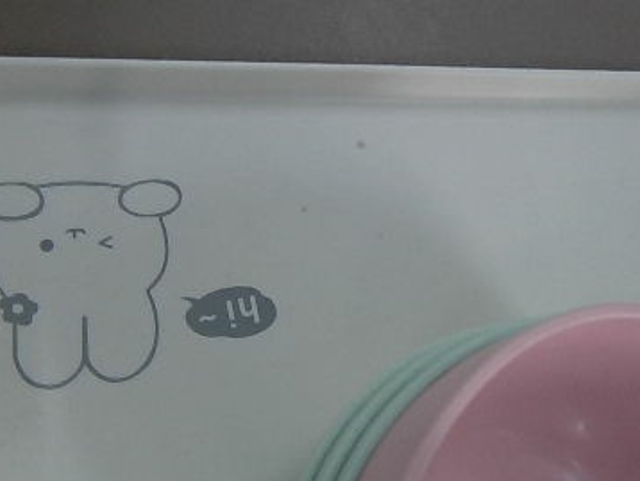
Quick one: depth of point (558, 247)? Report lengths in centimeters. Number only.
29.4
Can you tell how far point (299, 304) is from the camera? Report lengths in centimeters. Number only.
27.1
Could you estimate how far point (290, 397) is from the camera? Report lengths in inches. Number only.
10.4
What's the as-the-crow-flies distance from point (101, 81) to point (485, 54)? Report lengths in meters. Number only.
0.135
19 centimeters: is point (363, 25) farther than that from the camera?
yes
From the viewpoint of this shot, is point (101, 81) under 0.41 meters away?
yes
